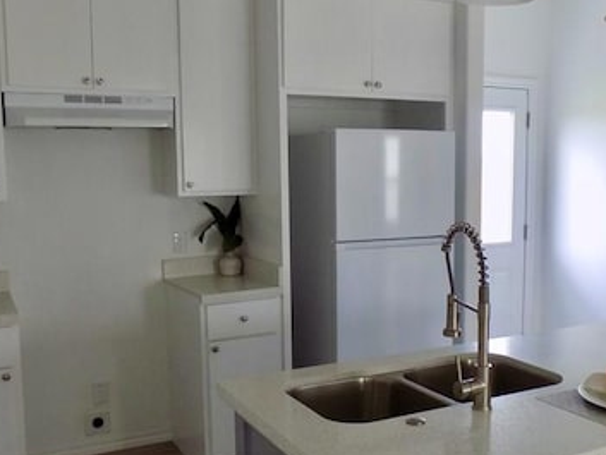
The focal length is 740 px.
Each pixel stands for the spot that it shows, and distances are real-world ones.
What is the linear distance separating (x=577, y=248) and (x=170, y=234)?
8.87ft

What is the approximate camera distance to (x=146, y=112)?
350 centimetres

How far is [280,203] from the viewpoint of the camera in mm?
3573

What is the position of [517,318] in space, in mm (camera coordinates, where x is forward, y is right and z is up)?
(5168, 1543, -655)

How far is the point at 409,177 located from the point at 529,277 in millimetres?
1993

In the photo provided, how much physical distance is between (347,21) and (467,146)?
2.99 feet

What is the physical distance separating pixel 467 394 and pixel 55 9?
8.21 ft

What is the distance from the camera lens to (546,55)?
5016 millimetres

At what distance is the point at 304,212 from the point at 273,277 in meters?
0.36

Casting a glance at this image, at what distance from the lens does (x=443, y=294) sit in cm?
378

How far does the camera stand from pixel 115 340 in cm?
393

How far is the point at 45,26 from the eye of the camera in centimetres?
332

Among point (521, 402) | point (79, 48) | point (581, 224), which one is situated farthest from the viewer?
point (581, 224)

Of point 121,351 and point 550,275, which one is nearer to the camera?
point 121,351

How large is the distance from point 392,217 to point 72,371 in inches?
70.5

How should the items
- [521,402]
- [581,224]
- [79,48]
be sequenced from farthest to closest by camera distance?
[581,224], [79,48], [521,402]

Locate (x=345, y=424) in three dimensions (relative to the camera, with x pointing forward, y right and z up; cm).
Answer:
(176, 10, -47)

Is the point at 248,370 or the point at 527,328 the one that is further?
the point at 527,328

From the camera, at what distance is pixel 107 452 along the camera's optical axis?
3.91m

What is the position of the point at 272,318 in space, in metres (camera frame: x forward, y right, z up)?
(3.59, -0.14, -0.44)

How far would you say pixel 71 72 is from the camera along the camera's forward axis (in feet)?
11.1

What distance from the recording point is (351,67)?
3655mm

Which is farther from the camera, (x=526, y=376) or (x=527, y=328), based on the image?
(x=527, y=328)
